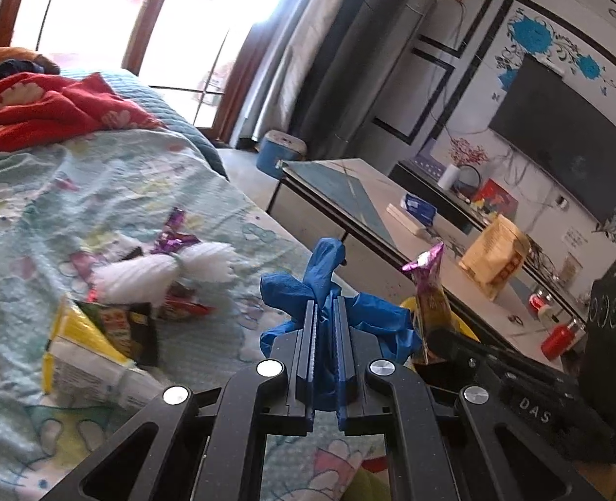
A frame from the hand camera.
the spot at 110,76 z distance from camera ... 887 mm
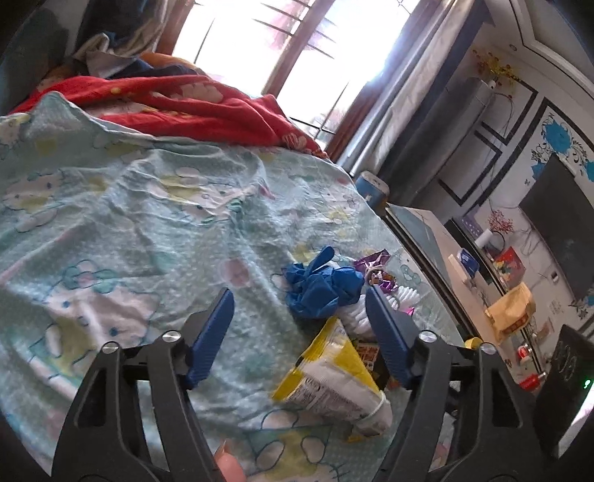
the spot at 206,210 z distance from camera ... 226 mm
